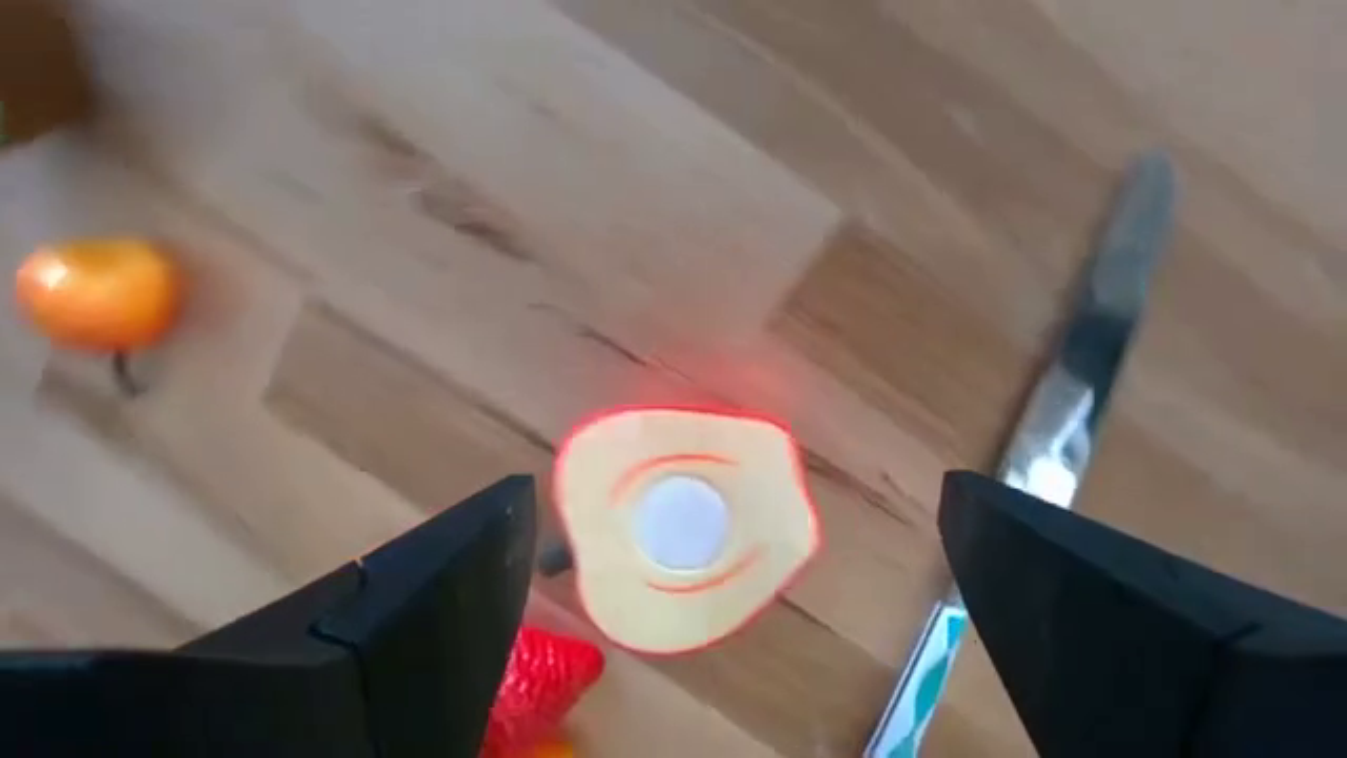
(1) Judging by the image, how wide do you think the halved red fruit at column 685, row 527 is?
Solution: 5.0cm.
